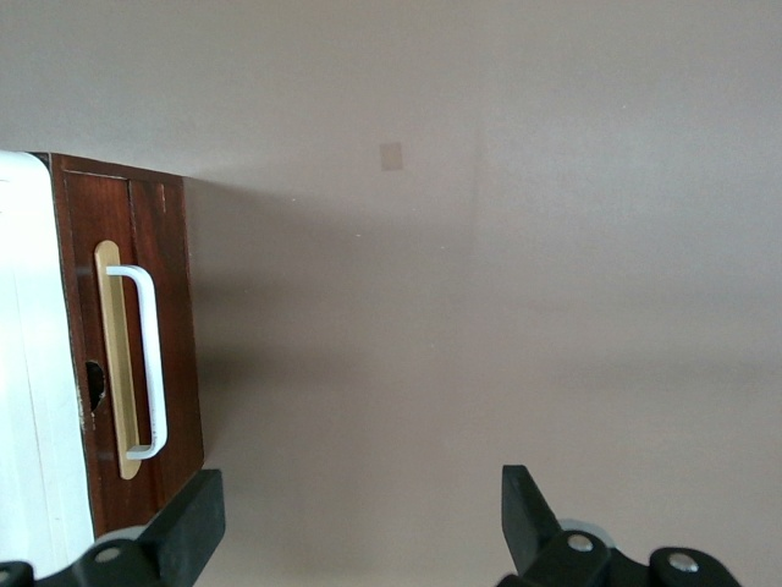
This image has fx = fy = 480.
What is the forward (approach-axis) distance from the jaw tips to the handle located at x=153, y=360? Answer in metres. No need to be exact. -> 0.24
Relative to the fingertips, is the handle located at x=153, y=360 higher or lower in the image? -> higher
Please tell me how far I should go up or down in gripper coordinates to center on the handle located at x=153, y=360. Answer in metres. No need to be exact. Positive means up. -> -0.04
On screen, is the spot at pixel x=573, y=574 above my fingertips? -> no
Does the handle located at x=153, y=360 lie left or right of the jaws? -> left
